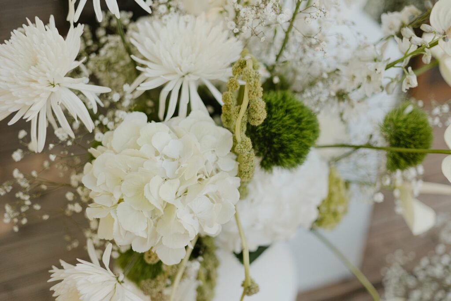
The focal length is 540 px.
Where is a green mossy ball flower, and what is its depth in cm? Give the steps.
Pixel: (284, 131)
Endpoints: (277, 166), (292, 93)
Apparent span = sqrt((292 - 277)^2 + (166 - 93)^2) = 75 px
Actual span: about 7.3 cm
Depth = focal length * actual span / apparent span = 540 * 7.3 / 75 = 52.6 cm
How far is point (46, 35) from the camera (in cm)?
46.5
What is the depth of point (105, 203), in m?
0.456
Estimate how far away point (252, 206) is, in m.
0.573
